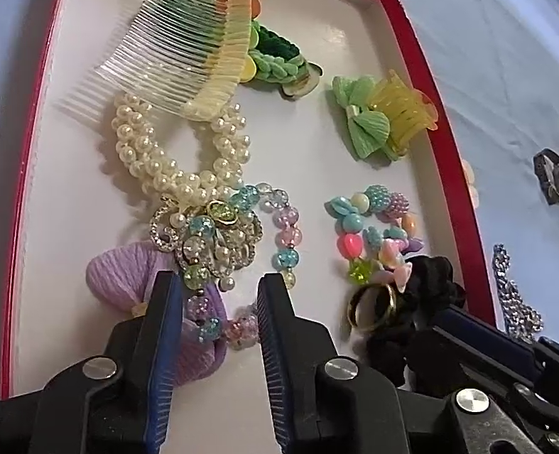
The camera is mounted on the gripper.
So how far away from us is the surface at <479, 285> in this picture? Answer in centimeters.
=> 21.3
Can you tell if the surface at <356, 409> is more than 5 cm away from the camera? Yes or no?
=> yes
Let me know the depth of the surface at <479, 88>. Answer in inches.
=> 13.7
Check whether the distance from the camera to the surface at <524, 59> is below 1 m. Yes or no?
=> yes
